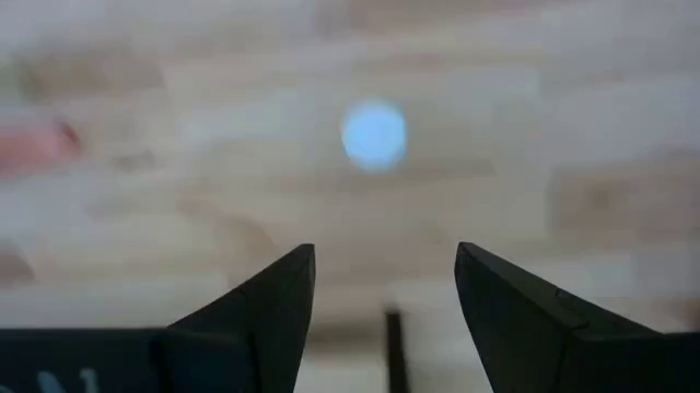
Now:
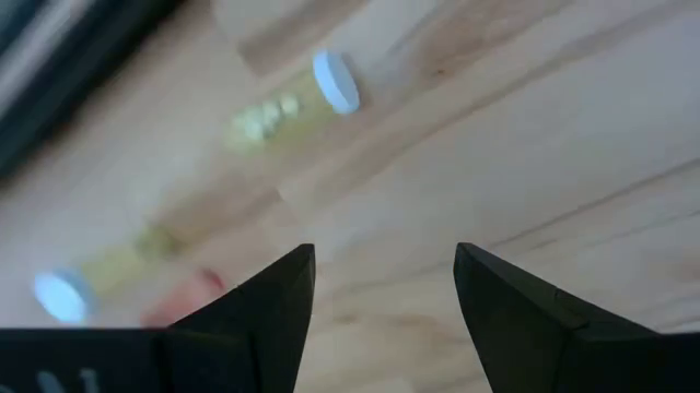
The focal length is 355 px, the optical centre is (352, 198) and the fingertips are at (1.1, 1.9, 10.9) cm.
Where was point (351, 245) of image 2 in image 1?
[211, 145]
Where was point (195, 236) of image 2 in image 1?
[64, 88]
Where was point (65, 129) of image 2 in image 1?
out of view
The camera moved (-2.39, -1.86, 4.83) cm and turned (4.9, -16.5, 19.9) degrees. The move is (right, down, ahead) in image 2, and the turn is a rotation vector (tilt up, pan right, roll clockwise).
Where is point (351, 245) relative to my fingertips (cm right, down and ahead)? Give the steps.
Same point in image 1: (211, 145)
Lens distortion: small
With the camera's turn undone = (211, 145) rotated by (-4.9, 16.5, -19.9) degrees = (315, 208)
Shift in y = 208 − 245 = -37 px
Pixels from centre = 208 − 198 = 10 px
Depth = (focal length × move down − pixels from centre × move ahead) ÷ shift = (355 × (-1.86) − 10 × 4.83) ÷ (-37) = (-660.3 − 48.3) ÷ (-37) = -708.6 ÷ (-37) = 19.2 cm
Right of the camera = (x − centre x) × depth ÷ focal length = (351 − 352) × 19.2 ÷ 355 = -0.1 cm
Down from the camera = (y − centre y) × depth ÷ focal length = (245 − 198) × 19.2 ÷ 355 = 2.5 cm
From the fingertips = (right, down, depth) − fingertips = (-0.1, 2.5, 19.2) − (1.1, 1.9, 10.9) = (-1.2, 0.6, 8.3) cm
Between the fingers? no
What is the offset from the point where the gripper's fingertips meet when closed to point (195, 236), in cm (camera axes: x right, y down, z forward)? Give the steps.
Same point in image 1: (64, 88)
Lens distortion: small
With the camera's turn undone = (64, 88) rotated by (-4.9, 16.5, -19.9) degrees = (194, 205)
Shift in y = 205 − 236 = -31 px
Pixels from centre = 205 − 198 = 7 px
Depth = (focal length × move down − pixels from centre × move ahead) ÷ shift = (355 × (-1.86) − 7 × 4.83) ÷ (-31) = (-660.3 − 33.81) ÷ (-31) = -694.11 ÷ (-31) = 22.4 cm
Right of the camera = (x − centre x) × depth ÷ focal length = (195 − 352) × 22.4 ÷ 355 = -9.9 cm
Down from the camera = (y − centre y) × depth ÷ focal length = (236 − 198) × 22.4 ÷ 355 = 2.4 cm
From the fingertips = (right, down, depth) − fingertips = (-9.9, 2.4, 22.4) − (1.1, 1.9, 10.9) = (-11.0, 0.5, 11.5) cm
Between the fingers? no
